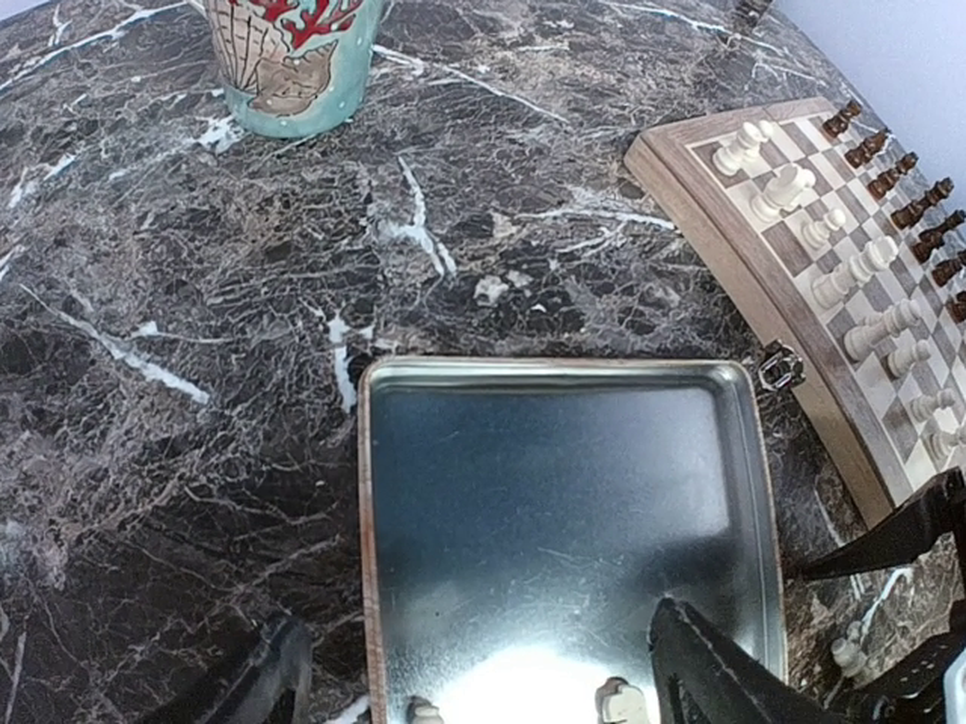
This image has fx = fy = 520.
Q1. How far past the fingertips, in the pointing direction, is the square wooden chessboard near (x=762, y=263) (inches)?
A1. About 6.8 inches

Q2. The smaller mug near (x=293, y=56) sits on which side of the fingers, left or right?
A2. Left

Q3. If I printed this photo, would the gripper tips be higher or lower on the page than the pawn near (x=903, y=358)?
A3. Lower

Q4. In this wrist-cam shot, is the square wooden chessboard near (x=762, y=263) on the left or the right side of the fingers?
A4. Right

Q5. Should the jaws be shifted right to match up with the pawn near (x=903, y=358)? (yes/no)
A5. Yes

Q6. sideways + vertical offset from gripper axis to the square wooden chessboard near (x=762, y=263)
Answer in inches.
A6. Right 5.8 inches and up 1.5 inches

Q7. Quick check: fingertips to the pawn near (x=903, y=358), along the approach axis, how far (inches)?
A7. About 5.8 inches

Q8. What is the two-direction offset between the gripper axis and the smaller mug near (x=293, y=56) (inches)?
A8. Left 3.0 inches and up 5.1 inches

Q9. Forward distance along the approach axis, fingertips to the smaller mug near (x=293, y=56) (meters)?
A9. About 0.155 meters

